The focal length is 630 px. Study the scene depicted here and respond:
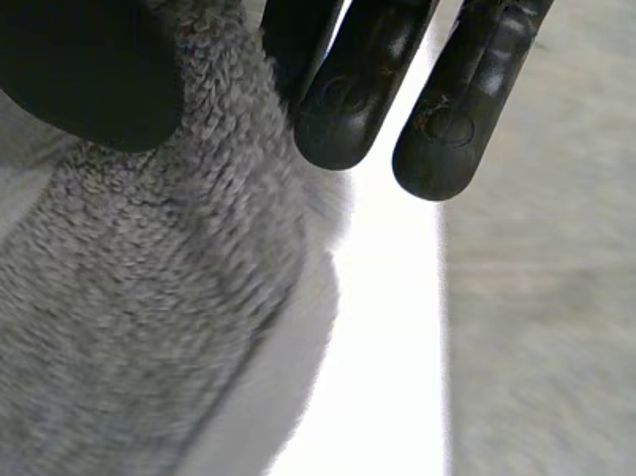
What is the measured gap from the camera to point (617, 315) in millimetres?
515

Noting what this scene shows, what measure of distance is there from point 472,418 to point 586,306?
128mm

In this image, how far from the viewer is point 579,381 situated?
0.514 m

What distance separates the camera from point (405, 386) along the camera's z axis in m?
0.479

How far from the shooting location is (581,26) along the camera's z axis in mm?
590

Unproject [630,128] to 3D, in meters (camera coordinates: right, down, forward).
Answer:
(0.261, -0.093, 0.548)

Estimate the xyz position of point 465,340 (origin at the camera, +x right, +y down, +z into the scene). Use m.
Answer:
(0.124, 0.086, 0.559)

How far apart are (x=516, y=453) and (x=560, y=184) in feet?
0.735

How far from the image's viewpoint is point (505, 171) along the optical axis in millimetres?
584

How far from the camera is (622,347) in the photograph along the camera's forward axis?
0.508 metres

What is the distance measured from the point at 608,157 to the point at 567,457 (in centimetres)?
24.4

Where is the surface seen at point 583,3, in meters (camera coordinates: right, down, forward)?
(0.247, -0.220, 0.596)

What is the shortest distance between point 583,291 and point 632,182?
0.099 m

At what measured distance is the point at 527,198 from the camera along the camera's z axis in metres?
0.568

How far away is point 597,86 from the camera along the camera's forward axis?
56.9 centimetres

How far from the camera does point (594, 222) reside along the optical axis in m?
0.540

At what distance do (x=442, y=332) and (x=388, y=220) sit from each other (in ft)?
0.436
